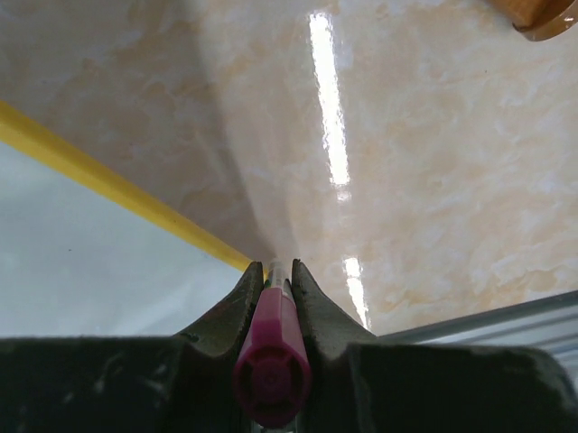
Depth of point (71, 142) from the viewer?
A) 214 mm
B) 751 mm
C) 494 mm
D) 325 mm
A) 214 mm
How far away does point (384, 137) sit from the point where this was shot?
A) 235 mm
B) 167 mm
A) 235 mm
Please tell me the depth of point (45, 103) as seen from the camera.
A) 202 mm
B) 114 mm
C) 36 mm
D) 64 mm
A) 202 mm
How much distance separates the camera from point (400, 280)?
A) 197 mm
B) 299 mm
B) 299 mm
